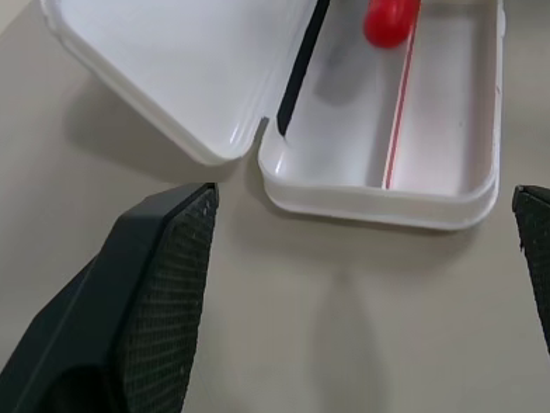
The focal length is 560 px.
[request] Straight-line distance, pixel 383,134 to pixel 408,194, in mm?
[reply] It comes to 38 mm.
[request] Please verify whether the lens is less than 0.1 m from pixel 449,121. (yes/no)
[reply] no
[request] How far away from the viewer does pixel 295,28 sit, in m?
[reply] Estimated at 0.246 m.
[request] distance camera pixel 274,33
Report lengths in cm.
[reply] Roughly 23.6 cm from the viewpoint.
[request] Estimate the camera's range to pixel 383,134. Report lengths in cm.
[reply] It's roughly 21.4 cm from the lens.
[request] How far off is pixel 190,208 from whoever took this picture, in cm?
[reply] 8.7 cm.
